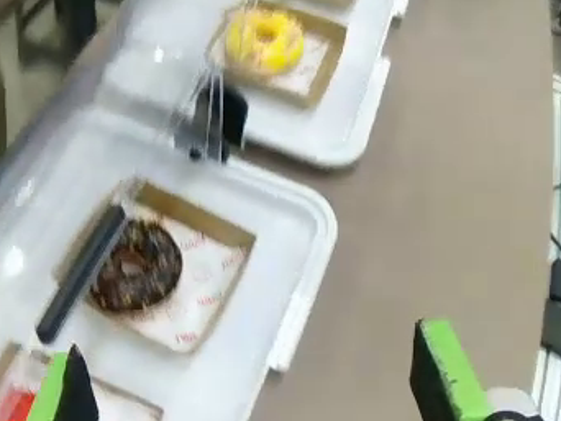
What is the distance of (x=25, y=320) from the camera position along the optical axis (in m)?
0.486

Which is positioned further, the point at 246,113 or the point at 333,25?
the point at 333,25

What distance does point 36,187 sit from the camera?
0.462 m

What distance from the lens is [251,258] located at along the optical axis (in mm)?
554

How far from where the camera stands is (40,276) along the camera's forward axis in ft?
1.603

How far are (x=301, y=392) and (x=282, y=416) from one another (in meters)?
0.028

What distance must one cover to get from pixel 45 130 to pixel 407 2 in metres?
0.574

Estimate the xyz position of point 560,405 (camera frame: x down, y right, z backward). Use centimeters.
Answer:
(25.4, 37.0, -69.3)

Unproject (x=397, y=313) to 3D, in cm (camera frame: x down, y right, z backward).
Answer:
(10.0, 11.4, -56.3)

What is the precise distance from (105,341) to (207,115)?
9.17 inches

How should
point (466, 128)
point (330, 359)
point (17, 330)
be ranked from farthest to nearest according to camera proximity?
point (466, 128), point (330, 359), point (17, 330)

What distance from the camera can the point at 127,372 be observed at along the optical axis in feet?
1.580

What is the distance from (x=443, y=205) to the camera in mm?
636

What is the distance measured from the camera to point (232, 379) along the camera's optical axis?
494 mm

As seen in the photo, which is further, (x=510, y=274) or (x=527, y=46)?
(x=527, y=46)

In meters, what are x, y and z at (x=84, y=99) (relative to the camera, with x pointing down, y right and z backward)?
(-0.082, -0.144, -0.418)

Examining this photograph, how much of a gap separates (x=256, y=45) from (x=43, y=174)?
1.013 ft

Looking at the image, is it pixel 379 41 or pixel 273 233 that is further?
pixel 379 41

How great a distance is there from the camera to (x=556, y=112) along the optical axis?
37.59 inches

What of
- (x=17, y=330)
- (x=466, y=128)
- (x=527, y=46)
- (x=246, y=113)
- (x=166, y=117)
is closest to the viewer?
(x=166, y=117)

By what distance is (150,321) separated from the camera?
0.500 m

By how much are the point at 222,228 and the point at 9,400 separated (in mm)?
245

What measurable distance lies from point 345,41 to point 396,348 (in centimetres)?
37.2
